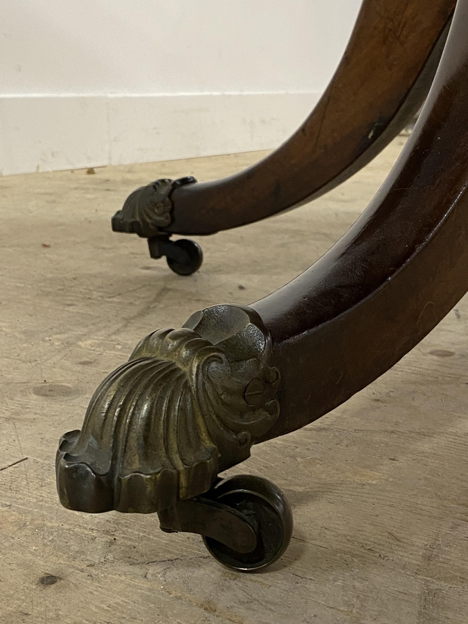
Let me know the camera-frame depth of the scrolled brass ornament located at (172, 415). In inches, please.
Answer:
15.7
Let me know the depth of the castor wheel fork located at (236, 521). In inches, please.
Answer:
16.3
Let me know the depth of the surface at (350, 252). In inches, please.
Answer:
17.7
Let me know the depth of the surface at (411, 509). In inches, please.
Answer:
18.8
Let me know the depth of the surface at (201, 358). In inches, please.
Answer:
16.2
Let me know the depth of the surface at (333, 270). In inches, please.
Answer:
17.6
